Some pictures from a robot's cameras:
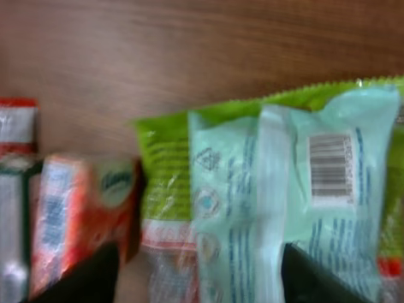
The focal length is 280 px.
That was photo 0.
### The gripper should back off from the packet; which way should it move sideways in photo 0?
right

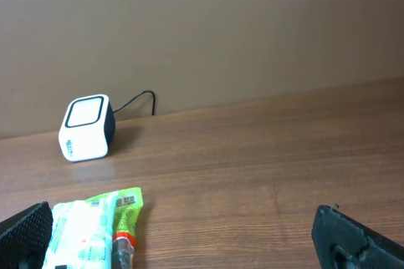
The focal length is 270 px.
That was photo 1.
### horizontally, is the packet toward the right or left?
left

